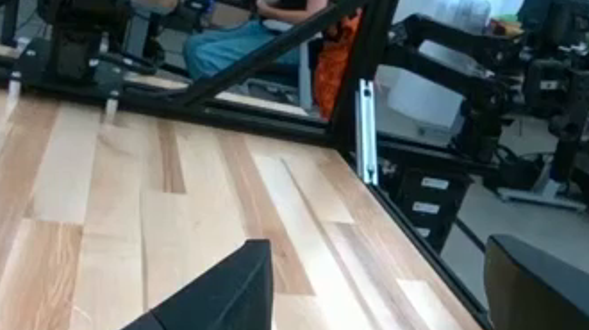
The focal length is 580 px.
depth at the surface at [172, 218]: 516 millimetres
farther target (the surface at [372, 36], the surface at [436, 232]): the surface at [436, 232]
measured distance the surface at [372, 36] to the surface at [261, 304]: 740 millimetres
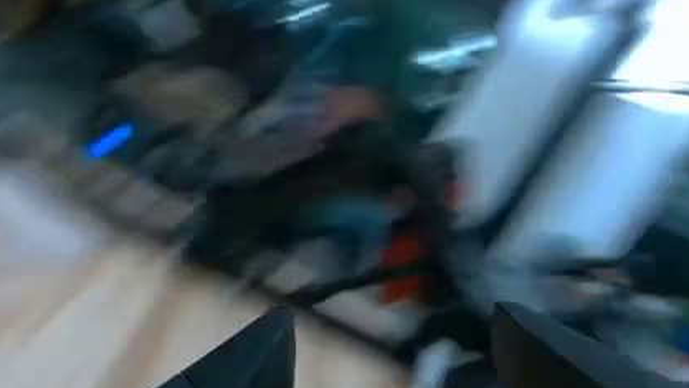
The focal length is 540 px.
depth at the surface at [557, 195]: 3929 millimetres
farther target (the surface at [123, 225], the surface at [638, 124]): the surface at [638, 124]
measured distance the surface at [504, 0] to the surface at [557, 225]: 1689 millimetres
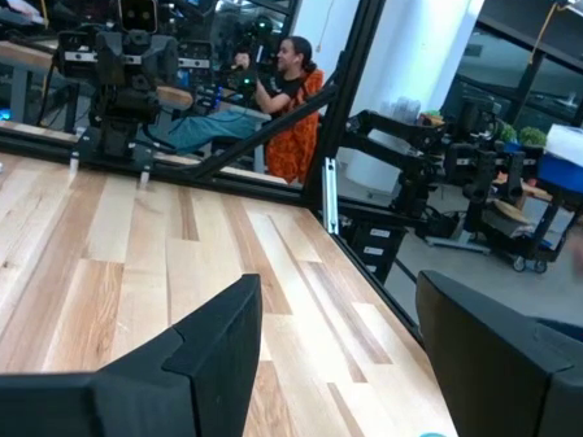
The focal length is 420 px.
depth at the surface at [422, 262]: 2894 millimetres
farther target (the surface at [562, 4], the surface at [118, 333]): the surface at [562, 4]
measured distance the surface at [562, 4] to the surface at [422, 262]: 3249 millimetres
